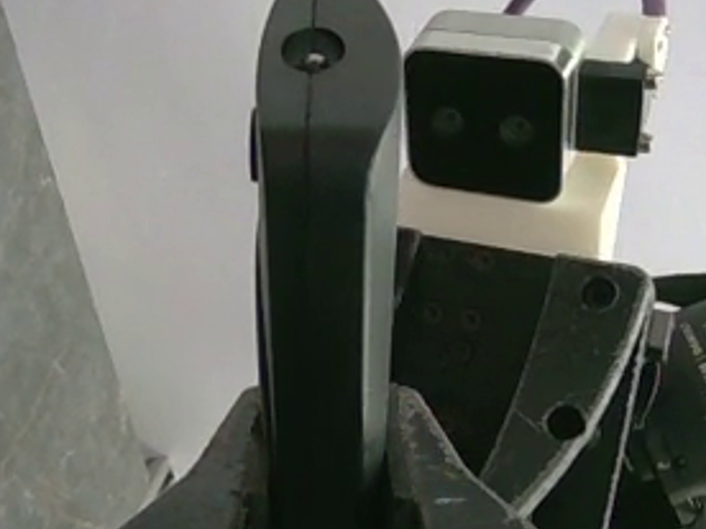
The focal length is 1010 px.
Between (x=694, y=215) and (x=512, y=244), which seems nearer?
(x=512, y=244)

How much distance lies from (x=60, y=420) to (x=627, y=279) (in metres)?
0.459

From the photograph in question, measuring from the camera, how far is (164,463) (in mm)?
784

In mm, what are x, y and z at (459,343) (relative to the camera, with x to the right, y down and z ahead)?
(25, 19, 240)

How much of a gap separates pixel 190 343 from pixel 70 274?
0.119m

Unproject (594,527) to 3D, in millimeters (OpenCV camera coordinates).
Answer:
(54, 58, 221)

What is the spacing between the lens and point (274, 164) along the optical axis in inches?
3.33

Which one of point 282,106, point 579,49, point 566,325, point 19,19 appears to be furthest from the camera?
point 19,19

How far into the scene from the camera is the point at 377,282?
3.66 inches

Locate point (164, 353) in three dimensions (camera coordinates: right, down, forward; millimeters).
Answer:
(-145, 69, 770)

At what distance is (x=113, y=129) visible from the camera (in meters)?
0.739

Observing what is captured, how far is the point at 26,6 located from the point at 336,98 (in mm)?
696

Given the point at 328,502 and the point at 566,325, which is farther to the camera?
the point at 566,325

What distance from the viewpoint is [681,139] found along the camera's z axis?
755 millimetres

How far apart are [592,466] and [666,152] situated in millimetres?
578

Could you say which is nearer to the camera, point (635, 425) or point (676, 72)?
point (635, 425)

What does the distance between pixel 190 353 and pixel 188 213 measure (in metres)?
0.109

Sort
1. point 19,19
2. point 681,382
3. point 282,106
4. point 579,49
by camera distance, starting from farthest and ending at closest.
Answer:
1. point 19,19
2. point 681,382
3. point 579,49
4. point 282,106

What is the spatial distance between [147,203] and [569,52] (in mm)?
548

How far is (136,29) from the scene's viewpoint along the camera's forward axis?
729mm

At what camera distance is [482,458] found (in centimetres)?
22.8

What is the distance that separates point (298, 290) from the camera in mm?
91

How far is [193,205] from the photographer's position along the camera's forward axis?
75.2 cm
